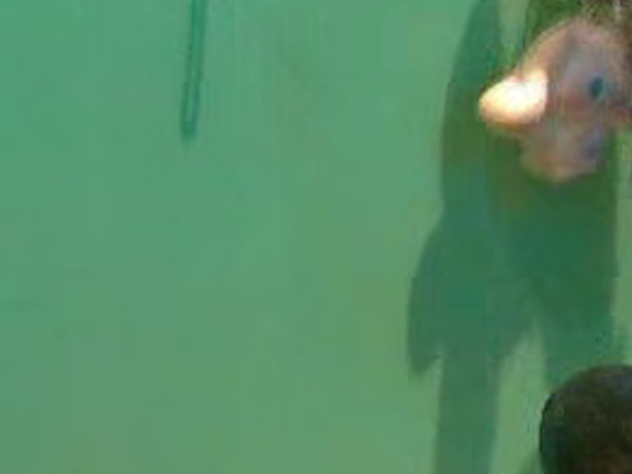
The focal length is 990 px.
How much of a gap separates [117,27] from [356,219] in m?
0.09

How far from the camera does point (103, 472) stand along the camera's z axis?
0.28 metres

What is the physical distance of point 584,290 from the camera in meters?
0.32

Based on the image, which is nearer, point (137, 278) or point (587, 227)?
point (137, 278)

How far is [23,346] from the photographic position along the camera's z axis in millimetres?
254

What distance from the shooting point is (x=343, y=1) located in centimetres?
25.0

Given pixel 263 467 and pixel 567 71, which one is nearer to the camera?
pixel 567 71

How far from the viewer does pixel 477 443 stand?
1.106ft

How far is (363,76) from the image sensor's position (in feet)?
0.85

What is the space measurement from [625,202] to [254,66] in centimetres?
12.7

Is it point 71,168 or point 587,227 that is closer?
point 71,168

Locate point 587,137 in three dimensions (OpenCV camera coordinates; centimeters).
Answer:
(6.7, -2.4, 26.3)

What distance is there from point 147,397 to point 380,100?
10.3 centimetres

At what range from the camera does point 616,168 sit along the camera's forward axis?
0.30m

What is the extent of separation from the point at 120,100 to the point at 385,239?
0.288 feet

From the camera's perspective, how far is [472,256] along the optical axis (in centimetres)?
29.8

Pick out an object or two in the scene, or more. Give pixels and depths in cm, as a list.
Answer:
- keys [601,74]: 25.2 cm

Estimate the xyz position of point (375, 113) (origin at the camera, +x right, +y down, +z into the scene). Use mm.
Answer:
(15, -32, 266)
